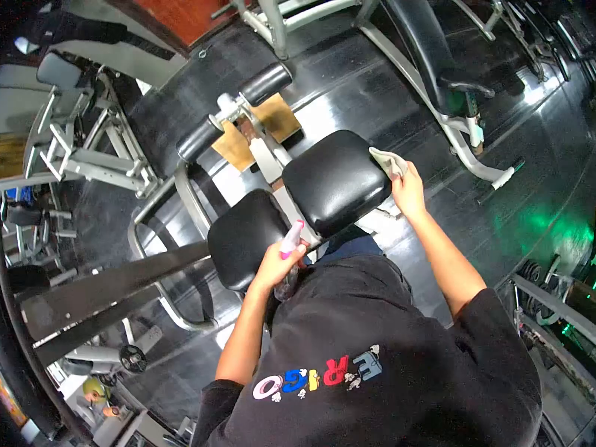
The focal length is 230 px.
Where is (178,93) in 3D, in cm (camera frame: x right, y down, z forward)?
(-89.8, -98.2, 134.0)

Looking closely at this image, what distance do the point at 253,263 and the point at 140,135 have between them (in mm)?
1539

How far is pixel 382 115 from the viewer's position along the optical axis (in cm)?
119.7

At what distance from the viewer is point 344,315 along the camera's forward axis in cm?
29.1

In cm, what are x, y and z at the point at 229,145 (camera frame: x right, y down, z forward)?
(-34.7, -39.7, 107.6)

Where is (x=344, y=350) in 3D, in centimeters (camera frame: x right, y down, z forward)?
(5.1, 14.1, 22.3)

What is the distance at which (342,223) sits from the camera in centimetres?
52.4

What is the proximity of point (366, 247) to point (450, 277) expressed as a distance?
284 mm

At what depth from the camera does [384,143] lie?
1.241 m

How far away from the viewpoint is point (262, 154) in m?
0.777

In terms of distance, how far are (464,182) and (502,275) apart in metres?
0.782

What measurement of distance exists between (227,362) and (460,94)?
4.578 ft

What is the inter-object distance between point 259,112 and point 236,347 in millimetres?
985

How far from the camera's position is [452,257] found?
330mm

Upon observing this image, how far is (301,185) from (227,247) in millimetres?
268

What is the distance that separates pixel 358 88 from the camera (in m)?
1.183

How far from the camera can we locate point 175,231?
1411 mm

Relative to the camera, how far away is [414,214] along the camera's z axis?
421mm
